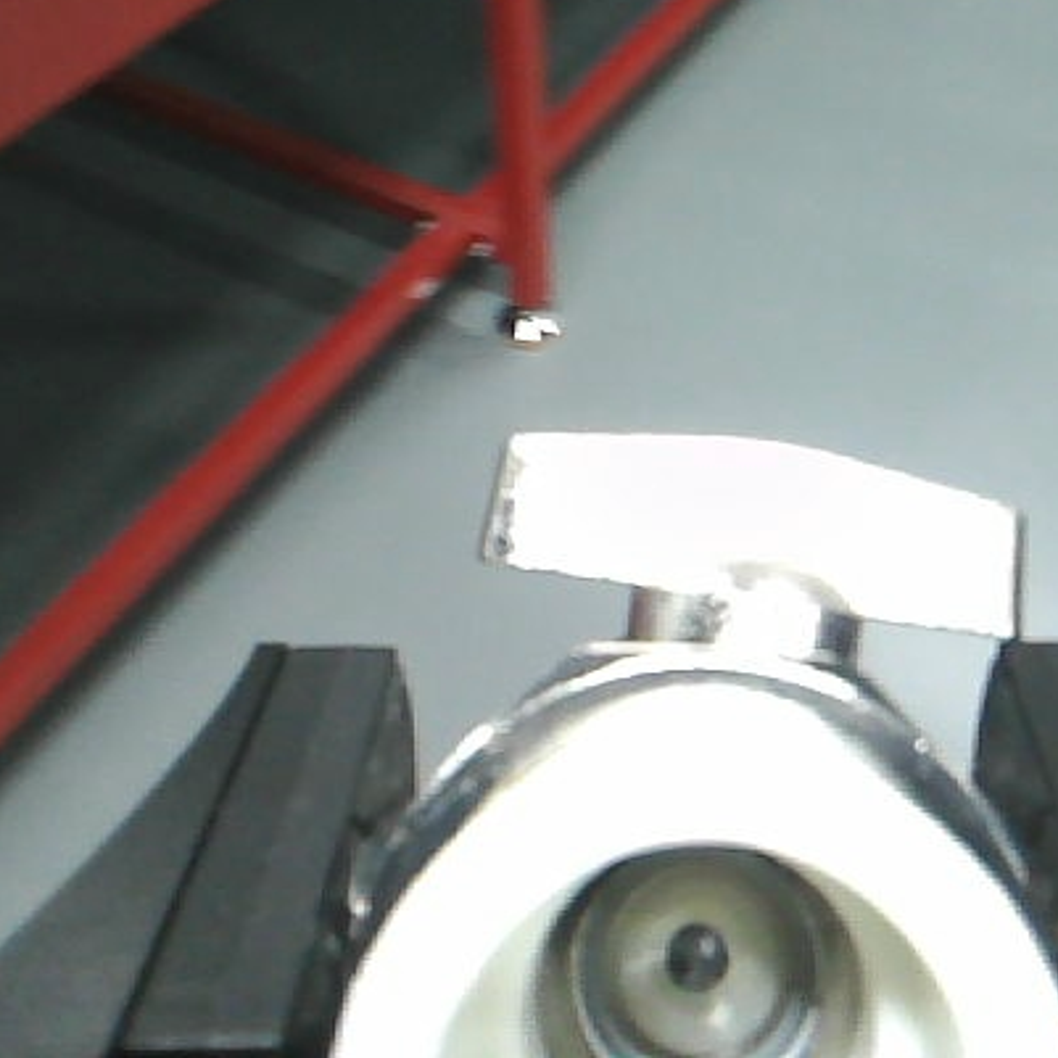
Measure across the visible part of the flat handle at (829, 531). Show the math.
Real span ≈ 9.1 cm
Edges: (497, 483), (1019, 559)
Span in the image = √((1019 - 497)² + (559 - 483)²) = 528 px
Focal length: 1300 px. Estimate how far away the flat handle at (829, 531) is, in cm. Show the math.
Distance = focal length × real span / span in the image = 1300 × 9.1 / 528 = 22.4 cm
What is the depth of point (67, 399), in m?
1.540
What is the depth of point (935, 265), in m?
1.678
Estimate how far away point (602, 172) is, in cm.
177.8
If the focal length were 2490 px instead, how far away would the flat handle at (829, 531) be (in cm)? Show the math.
Distance = focal length × real span / span in the image = 2490 × 9.1 / 528 = 42.9 cm
